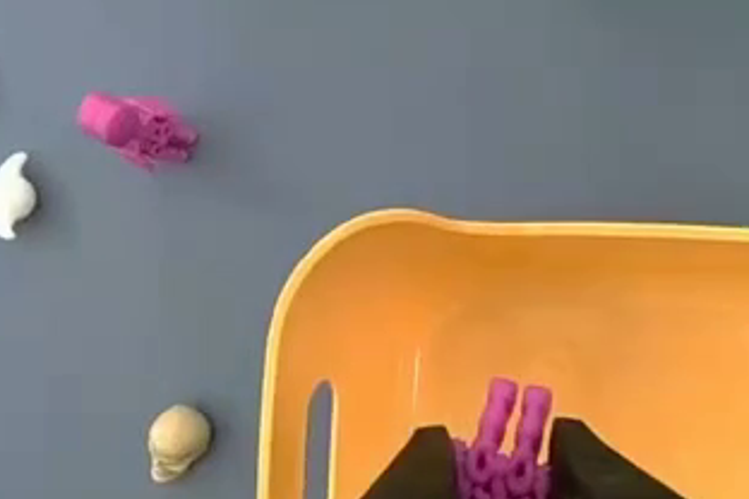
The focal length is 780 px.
<question>Would a 3.9 cm slot accommodate the small cream plastic skull @ (178, 430) widthwise?</question>
<answer>Yes.</answer>
